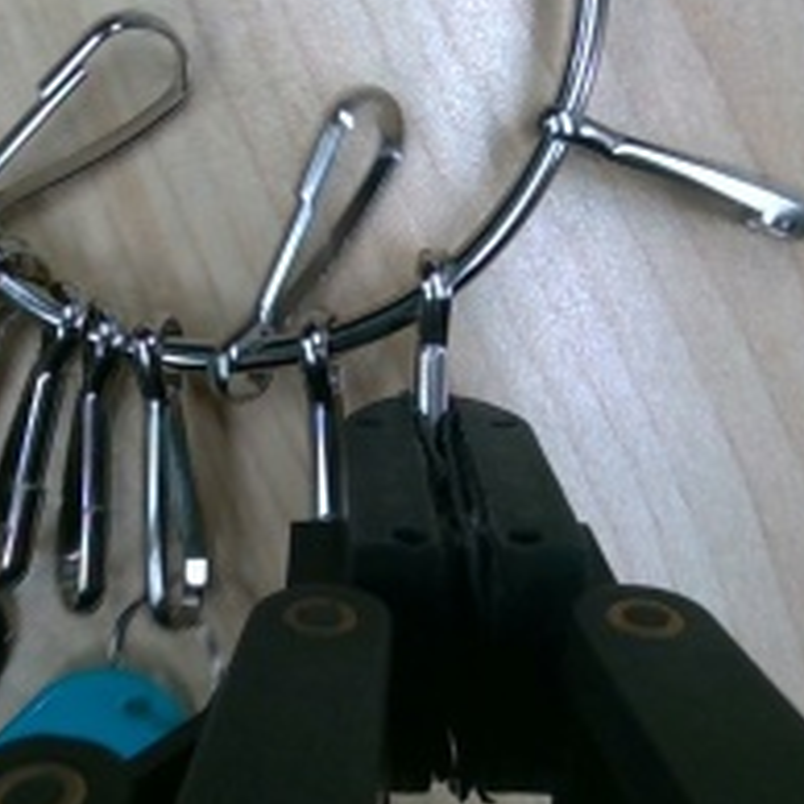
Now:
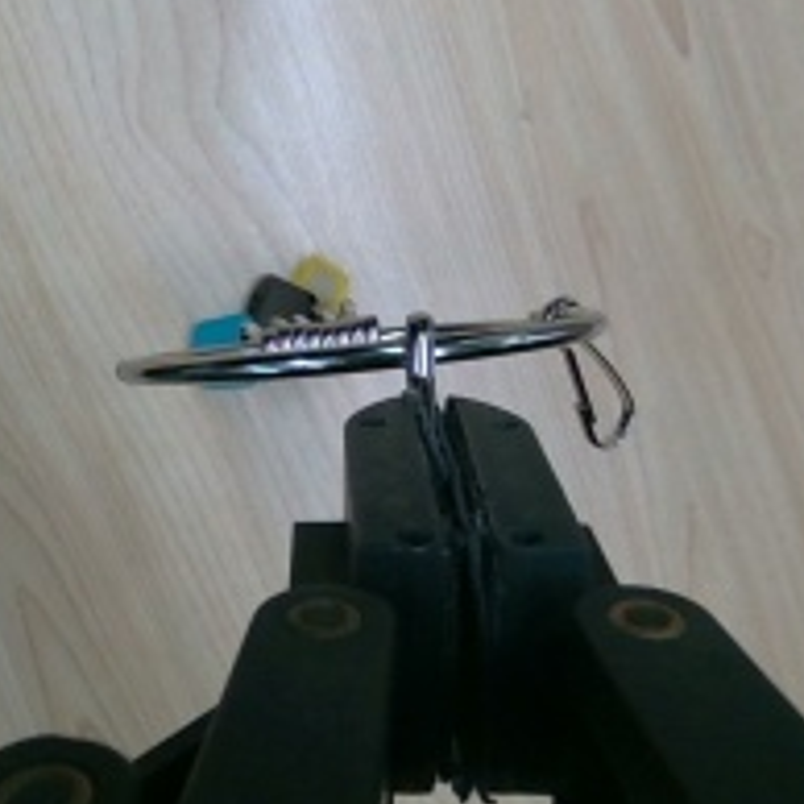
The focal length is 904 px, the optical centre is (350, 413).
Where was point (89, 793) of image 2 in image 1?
on the gripper
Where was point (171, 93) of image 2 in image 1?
out of view
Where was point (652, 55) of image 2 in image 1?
out of view
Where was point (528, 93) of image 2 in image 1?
out of view
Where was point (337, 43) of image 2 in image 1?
out of view
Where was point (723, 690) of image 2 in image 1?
on the gripper
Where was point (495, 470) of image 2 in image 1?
on the gripper
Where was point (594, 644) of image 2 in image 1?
on the gripper
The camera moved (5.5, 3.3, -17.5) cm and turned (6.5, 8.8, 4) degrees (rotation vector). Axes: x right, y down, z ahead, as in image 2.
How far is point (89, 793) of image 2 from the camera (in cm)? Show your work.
In image 1: it moves with the camera, so can't triangulate
Depth by eye ≈ 5.6 cm
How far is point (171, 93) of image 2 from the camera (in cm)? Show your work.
In image 1: out of view, so can't triangulate
Depth by eye ≈ 28.3 cm
